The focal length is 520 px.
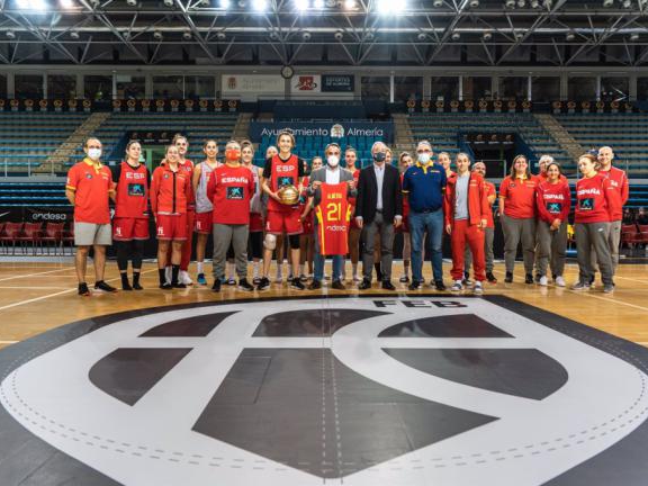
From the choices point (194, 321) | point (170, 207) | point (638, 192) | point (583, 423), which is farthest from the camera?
point (638, 192)

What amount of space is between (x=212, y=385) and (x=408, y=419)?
92cm

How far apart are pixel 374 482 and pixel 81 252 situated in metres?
4.84

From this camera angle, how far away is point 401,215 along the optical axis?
5738 millimetres

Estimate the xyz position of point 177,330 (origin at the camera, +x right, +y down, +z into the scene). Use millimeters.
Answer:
(-1012, 601, 3591)

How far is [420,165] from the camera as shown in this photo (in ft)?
19.2

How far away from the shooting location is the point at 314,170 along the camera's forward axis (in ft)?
19.3

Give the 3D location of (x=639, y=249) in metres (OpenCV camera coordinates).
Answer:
(8.89, 0.17, 14.73)

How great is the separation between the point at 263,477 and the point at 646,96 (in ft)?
91.3

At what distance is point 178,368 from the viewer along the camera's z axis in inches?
104

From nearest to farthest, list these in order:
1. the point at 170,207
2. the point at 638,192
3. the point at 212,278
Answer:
1. the point at 170,207
2. the point at 212,278
3. the point at 638,192

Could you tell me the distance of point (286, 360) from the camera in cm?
280

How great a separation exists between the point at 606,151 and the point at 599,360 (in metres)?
4.16

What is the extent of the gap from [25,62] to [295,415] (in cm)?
2639

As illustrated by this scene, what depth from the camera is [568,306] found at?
4.82 m

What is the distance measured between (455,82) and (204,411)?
24042mm

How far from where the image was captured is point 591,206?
6.08 metres

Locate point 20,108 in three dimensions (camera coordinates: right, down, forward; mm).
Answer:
(-13427, -5954, 23035)

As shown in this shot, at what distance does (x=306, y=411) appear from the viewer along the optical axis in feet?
6.73

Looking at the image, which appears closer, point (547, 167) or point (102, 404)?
point (102, 404)

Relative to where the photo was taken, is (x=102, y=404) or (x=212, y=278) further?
(x=212, y=278)

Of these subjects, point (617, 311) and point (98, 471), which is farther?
point (617, 311)

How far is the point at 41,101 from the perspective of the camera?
75.1 ft
